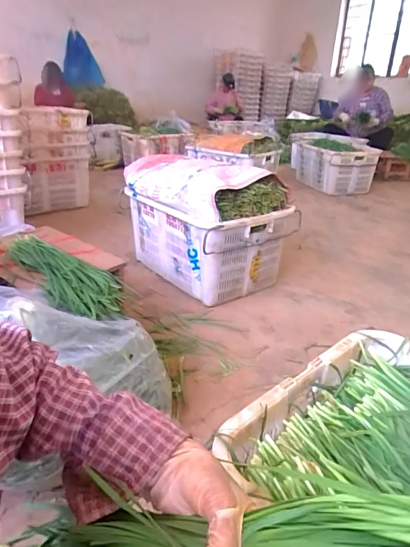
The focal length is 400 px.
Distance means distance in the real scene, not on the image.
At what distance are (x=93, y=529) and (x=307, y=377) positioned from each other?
16.90 inches

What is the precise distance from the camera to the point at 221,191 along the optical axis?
56.25 inches

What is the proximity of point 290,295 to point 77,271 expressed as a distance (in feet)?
3.021

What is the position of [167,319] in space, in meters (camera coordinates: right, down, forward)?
(-0.143, 0.176, 1.518)

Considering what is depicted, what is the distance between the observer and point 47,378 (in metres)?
0.372

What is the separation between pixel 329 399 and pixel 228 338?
835mm

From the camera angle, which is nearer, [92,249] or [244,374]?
[244,374]

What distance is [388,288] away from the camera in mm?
1906

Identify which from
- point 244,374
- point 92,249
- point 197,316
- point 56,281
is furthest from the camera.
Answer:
point 197,316

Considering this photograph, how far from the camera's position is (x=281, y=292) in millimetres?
1726

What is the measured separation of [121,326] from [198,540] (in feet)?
2.466

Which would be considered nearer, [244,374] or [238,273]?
[244,374]

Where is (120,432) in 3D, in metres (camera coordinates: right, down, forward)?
(-0.073, 0.137, 0.344)

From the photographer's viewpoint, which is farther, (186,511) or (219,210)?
(219,210)

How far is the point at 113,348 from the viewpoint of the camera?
0.931m

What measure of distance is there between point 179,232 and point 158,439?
4.165 ft

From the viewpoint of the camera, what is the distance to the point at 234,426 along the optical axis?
535mm

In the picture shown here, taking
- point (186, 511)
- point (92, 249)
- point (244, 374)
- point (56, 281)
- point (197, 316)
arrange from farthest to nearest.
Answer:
point (197, 316)
point (92, 249)
point (244, 374)
point (56, 281)
point (186, 511)

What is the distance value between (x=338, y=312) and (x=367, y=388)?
102.0 cm

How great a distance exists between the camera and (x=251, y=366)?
4.208ft

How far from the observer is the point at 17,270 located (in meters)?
1.208

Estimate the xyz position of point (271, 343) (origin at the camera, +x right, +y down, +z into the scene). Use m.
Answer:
(0.235, 0.250, 1.417)

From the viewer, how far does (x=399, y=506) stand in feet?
0.735
